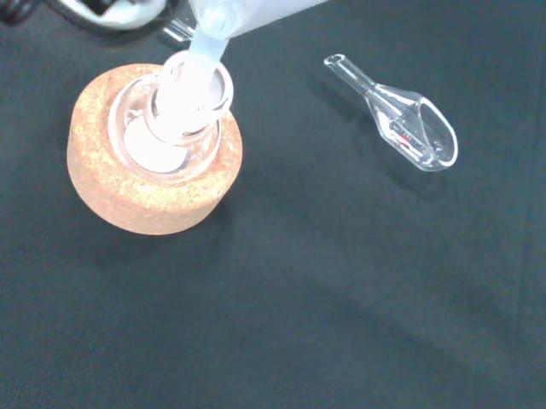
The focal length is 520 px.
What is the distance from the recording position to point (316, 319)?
272 millimetres

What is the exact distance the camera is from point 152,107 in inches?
8.69

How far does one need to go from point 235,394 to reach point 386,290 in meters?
0.107

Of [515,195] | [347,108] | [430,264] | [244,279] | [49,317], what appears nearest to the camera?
[49,317]

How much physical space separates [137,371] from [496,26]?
0.412 meters

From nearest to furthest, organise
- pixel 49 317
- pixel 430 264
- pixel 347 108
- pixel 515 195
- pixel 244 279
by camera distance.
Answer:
pixel 49 317 → pixel 244 279 → pixel 430 264 → pixel 347 108 → pixel 515 195

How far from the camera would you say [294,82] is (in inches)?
13.04

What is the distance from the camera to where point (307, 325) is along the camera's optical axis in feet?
0.880

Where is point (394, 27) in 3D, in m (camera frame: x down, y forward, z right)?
(-0.135, 0.397, 0.090)

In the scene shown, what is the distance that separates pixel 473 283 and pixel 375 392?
0.342 ft

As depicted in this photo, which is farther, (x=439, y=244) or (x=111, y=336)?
(x=439, y=244)

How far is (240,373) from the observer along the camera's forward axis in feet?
0.799

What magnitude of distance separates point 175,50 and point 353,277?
0.165m

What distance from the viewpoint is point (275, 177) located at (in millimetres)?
296

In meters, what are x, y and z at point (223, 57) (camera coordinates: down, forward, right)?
(-0.089, 0.315, -0.031)

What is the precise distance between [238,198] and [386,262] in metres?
0.096

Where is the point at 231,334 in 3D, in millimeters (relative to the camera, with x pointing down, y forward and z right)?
(62, 249, -21)

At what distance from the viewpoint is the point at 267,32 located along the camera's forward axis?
0.338 m

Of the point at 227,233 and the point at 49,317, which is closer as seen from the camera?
the point at 49,317

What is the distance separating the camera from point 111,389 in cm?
21.8

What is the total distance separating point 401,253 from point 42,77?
21.8cm

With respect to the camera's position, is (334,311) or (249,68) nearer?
(334,311)

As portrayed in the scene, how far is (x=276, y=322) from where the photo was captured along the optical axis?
261mm
